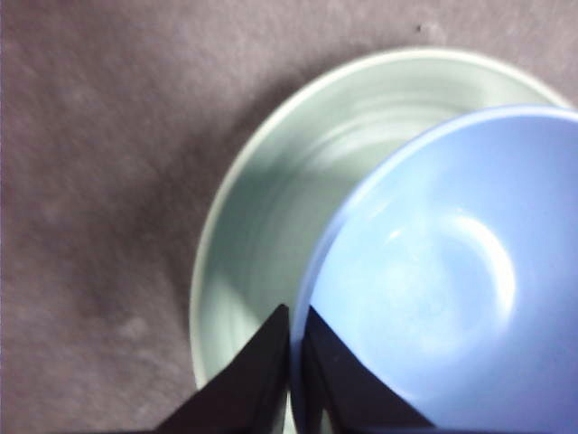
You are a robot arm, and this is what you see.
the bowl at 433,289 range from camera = 0.17 m
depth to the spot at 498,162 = 0.14 m
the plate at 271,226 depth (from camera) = 0.16 m
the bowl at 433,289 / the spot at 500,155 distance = 0.06 m
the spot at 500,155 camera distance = 0.14 m
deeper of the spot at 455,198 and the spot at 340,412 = the spot at 455,198
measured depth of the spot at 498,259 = 0.17 m
